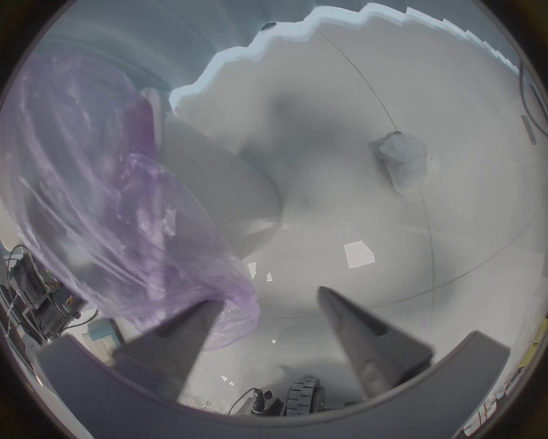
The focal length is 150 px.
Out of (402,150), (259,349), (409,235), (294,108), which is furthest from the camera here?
(259,349)

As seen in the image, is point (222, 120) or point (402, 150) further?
point (222, 120)

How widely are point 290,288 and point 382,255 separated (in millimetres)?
184

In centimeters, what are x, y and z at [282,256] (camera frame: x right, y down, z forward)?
(1.8, 7.1, 28.4)

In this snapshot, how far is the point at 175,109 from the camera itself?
42.4 centimetres

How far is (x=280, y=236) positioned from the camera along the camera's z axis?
285mm

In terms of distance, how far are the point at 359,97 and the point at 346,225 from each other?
258mm

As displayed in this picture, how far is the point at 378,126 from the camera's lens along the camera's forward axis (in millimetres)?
208

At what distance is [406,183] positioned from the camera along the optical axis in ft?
0.530

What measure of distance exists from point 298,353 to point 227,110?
63.6 centimetres

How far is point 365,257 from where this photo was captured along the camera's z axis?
228mm

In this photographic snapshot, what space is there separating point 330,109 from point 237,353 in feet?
2.168

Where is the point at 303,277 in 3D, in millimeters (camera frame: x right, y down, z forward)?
(57, 111, 270)

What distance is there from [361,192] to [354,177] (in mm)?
28

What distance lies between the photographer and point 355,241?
0.769 feet

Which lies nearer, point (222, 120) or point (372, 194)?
point (372, 194)

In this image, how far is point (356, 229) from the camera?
23.4 cm

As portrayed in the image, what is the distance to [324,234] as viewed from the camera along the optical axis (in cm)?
25.5

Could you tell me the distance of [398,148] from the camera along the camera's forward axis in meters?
0.169

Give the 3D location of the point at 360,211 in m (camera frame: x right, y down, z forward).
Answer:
(0.148, -0.014, 0.231)

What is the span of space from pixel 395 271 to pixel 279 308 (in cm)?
24.1

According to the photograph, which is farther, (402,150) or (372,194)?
(372,194)

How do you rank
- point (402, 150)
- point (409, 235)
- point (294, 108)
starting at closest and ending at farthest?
point (402, 150) → point (409, 235) → point (294, 108)
